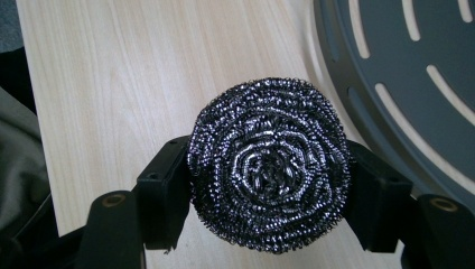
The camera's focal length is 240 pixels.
The round steel wool scourer is approximately 4.5cm in width.
The distance between the camera and the round steel wool scourer comes out to 6.4cm.
